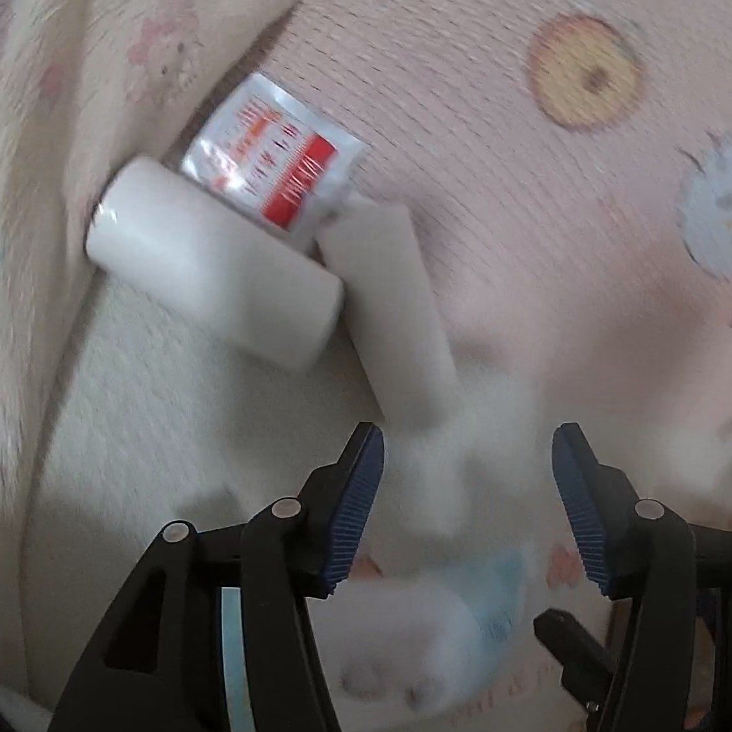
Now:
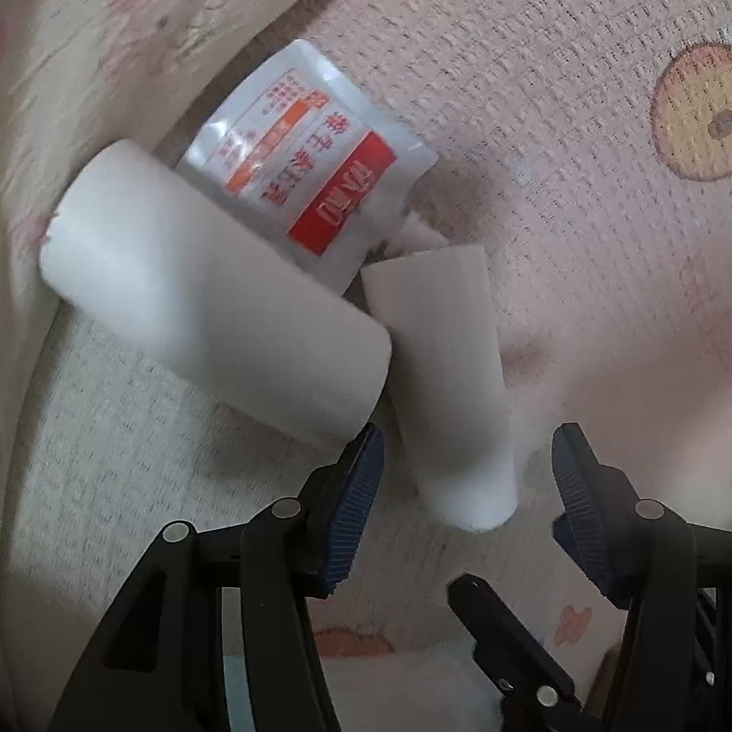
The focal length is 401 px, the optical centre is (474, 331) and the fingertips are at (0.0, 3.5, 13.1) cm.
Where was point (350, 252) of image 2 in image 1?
[308, 223]
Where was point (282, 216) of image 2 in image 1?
[257, 201]
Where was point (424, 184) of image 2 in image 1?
[361, 168]
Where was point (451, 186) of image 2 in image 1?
[383, 167]
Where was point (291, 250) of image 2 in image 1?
[264, 225]
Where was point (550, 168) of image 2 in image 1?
[457, 142]
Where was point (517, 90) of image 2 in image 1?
[419, 86]
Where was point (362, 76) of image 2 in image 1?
[304, 95]
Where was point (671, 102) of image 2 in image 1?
[544, 70]
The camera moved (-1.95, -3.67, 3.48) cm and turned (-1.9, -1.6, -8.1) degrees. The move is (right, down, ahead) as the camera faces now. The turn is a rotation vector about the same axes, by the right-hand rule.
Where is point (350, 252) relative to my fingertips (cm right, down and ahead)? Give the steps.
Same point in image 1: (308, 223)
Lens distortion: too large to triangulate
Depth by eye ≈ 13.1 cm
Right of the camera ≈ -4.3 cm
Down from the camera ≈ -2.7 cm
From the fingertips = (right, down, depth) - fingertips = (-4.3, -2.7, 13.1) - (0.0, 3.5, 13.1) = (-4.3, -6.2, 0.0) cm
Would the fingertips close on that exact spot? no
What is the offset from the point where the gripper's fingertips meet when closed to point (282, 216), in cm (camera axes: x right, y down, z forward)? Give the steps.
Same point in image 1: (257, 201)
Lens distortion: too large to triangulate
Depth by eye ≈ 11.4 cm
Right of the camera ≈ -6.2 cm
Down from the camera ≈ -3.7 cm
From the fingertips = (right, down, depth) - fingertips = (-6.2, -3.7, 11.4) - (0.0, 3.5, 13.1) = (-6.2, -7.2, -1.7) cm
Would the fingertips close on that exact spot? no
